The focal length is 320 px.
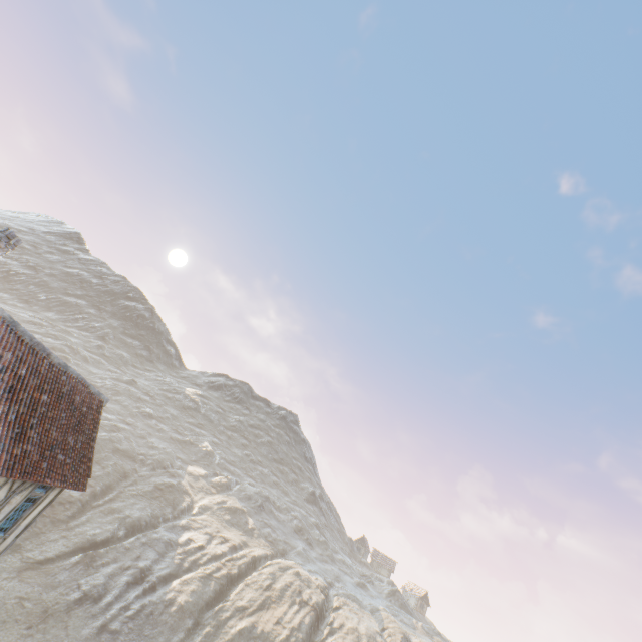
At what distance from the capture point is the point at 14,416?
9.27 metres

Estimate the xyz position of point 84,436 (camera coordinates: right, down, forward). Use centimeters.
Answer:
(-979, 480, 1330)

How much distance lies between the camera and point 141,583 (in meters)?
28.4

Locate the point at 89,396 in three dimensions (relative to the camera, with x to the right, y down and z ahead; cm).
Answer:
(-993, 325, 1378)

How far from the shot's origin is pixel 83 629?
22.8 metres

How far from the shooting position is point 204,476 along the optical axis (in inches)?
2167

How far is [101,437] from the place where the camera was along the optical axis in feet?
142

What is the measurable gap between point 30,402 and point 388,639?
49444mm

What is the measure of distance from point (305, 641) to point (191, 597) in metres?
12.0

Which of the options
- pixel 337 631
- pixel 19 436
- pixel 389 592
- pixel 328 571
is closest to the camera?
pixel 19 436

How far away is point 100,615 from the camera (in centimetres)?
2419

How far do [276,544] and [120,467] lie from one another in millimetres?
24988

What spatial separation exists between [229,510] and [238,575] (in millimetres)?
13382

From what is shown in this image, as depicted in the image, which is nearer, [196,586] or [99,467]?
[196,586]

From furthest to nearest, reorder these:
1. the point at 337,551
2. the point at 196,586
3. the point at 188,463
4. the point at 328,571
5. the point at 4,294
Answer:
the point at 4,294, the point at 337,551, the point at 188,463, the point at 328,571, the point at 196,586

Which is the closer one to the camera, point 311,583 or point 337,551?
point 311,583

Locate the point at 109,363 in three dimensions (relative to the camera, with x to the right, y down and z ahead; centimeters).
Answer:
(-5065, 1023, 7700)

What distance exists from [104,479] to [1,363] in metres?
37.0

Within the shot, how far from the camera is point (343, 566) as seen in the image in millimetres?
60625

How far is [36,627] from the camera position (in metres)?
21.3

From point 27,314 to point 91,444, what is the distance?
263 ft

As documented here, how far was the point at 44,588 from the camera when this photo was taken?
23.6 m

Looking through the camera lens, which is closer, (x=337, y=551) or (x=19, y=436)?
(x=19, y=436)
